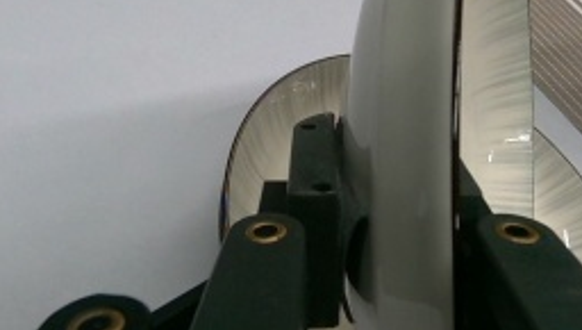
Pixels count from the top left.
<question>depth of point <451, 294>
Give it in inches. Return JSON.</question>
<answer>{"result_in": 2.8}</answer>
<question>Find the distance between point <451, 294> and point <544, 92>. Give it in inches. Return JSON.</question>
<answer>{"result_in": 12.7}</answer>
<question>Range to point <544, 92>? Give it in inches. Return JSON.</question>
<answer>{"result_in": 13.5}</answer>
